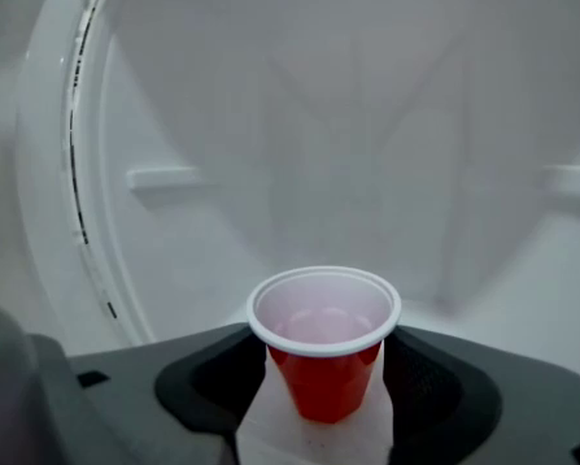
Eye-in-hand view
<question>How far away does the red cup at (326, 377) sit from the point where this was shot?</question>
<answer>I'd estimate 64 mm.</answer>
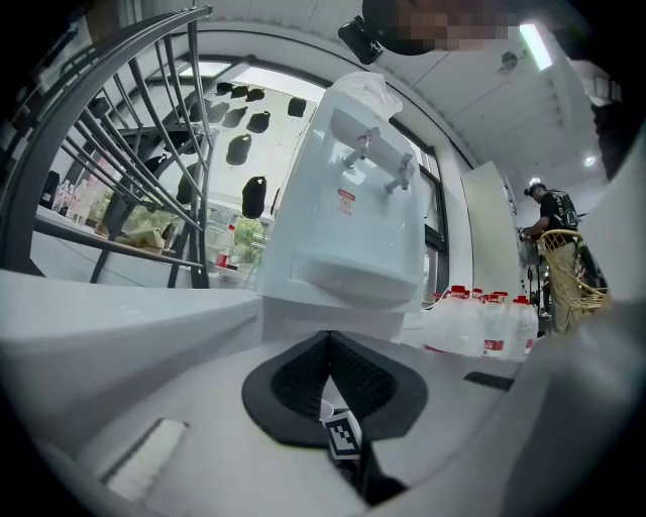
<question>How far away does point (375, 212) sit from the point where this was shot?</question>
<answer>I'd estimate 268 mm.</answer>
